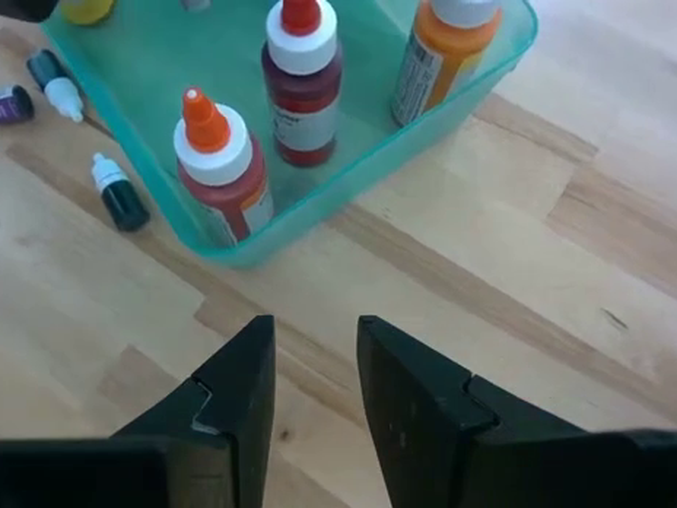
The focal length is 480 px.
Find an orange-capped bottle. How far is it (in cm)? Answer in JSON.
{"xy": [455, 24], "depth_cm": 19.2}
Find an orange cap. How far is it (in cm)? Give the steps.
Location: (206, 123)
Endpoints: (185, 131), (217, 110)
Apparent size = √((217 − 185)² + (131 − 110)²) = 38 px
Physical size ≈ 1.3 cm
Depth = focal length × physical size ÷ apparent size = 480 × 1.3 ÷ 38 = 16.4 cm
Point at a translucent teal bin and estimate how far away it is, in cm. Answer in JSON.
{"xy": [161, 48], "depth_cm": 29.4}
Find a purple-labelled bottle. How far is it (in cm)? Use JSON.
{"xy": [2, 107], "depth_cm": 27.3}
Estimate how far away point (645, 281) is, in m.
0.241
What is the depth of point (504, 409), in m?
0.066
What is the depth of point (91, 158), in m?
0.279
